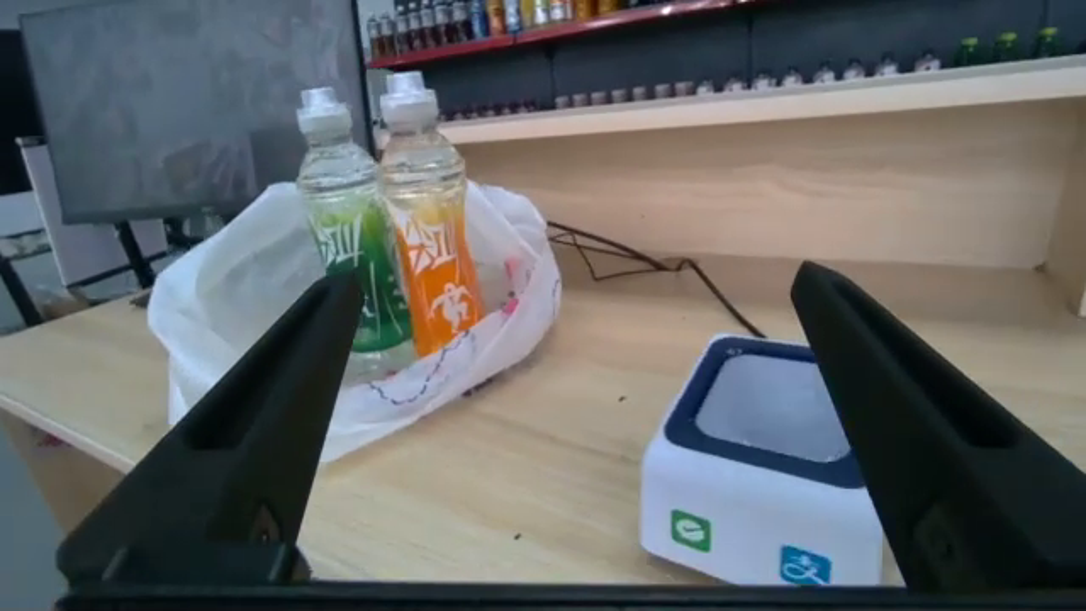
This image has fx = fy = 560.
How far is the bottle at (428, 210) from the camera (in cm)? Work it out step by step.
Real span ≈ 5.4 cm
Edge pixels: (392, 217), (464, 205)
Span in pixels = √((464 − 392)² + (217 − 205)²) = 73 px
Distance = focal length × real span ÷ span in pixels = 560 × 5.4 ÷ 73 = 41.4 cm
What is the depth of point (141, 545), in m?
0.06
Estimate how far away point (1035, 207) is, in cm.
48.0
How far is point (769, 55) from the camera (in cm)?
181.6
